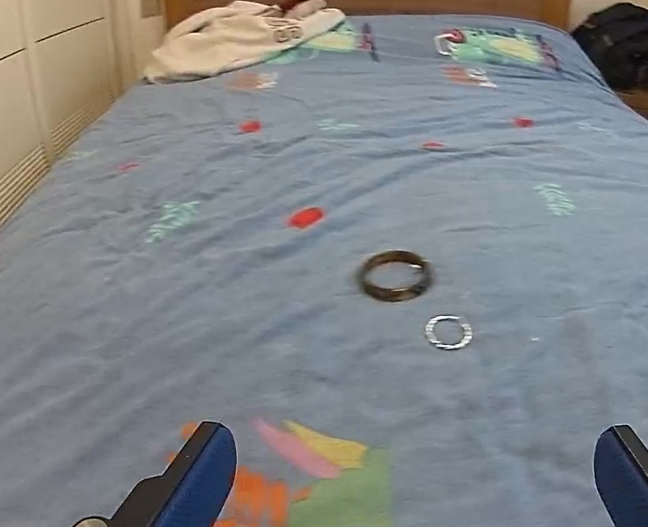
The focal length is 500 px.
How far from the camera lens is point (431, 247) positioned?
1.843ft

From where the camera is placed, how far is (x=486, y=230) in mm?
586

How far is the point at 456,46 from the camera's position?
53.47 inches

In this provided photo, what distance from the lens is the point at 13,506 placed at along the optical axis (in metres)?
0.322

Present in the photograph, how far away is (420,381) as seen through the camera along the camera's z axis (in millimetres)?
405

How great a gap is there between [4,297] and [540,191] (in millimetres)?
765

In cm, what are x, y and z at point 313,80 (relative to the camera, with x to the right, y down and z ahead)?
(-3.9, -45.4, 118.5)

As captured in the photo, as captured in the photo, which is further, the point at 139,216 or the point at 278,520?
the point at 139,216

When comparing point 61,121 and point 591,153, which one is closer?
point 591,153

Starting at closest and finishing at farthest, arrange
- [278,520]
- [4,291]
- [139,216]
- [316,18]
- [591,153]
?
[278,520]
[4,291]
[139,216]
[591,153]
[316,18]

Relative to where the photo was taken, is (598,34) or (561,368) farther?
(598,34)

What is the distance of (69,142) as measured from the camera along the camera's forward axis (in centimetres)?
149.8

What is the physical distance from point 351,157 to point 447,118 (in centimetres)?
27.5

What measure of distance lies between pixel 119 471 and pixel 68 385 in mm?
120

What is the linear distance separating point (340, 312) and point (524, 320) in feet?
0.589

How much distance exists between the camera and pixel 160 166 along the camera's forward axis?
2.642ft

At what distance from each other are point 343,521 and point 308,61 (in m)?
1.269

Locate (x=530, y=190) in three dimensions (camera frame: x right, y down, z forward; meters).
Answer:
(0.299, -0.111, 0.680)

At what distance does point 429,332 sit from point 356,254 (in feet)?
0.480

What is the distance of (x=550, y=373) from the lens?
395mm

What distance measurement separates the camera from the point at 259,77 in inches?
48.70

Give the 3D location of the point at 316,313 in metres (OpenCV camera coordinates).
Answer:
(-0.008, 0.048, 0.482)

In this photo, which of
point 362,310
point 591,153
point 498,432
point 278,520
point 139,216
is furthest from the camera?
point 591,153
